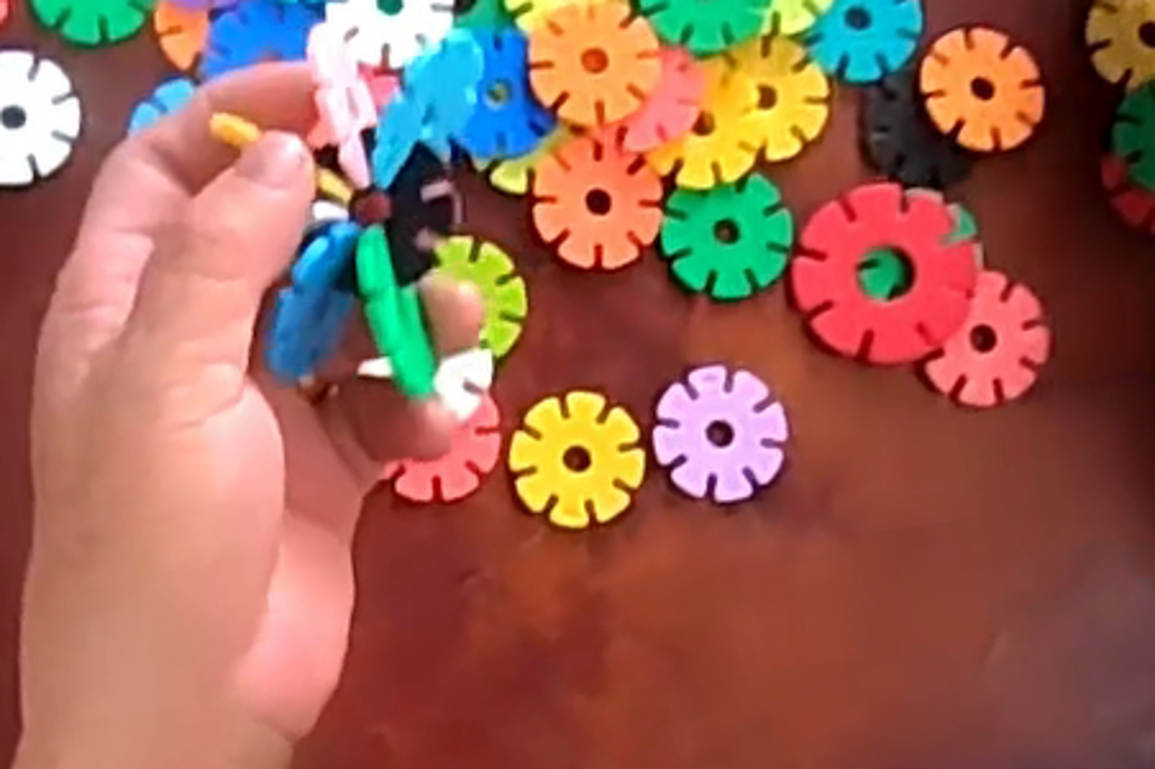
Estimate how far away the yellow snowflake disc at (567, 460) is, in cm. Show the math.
Opposite edges: (579, 390), (579, 531)
Real size ≈ 3.4 cm
Size in pixels = 531 - 390 = 141 px
Focal length ≈ 1540 px
Depth = focal length × real size / size in pixels = 1540 × 3.4 / 141 = 37.1 cm
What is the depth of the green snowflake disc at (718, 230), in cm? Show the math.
Opposite edges: (658, 238), (794, 237)
Real size ≈ 3.3 cm
Size in pixels = √((794 - 658)² + (238 - 237)²) = 136 px
Depth = focal length × real size / size in pixels = 1540 × 3.3 / 136 = 37.4 cm
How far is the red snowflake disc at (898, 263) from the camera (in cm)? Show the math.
Opposite edges: (790, 274), (980, 274)
Real size ≈ 4.7 cm
Size in pixels = 980 - 790 = 190 px
Depth = focal length × real size / size in pixels = 1540 × 4.7 / 190 = 38.1 cm
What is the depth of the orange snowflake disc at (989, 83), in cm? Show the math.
Opposite edges: (979, 25), (979, 157)
Real size ≈ 3.3 cm
Size in pixels = 157 - 25 = 132 px
Depth = focal length × real size / size in pixels = 1540 × 3.3 / 132 = 38.5 cm
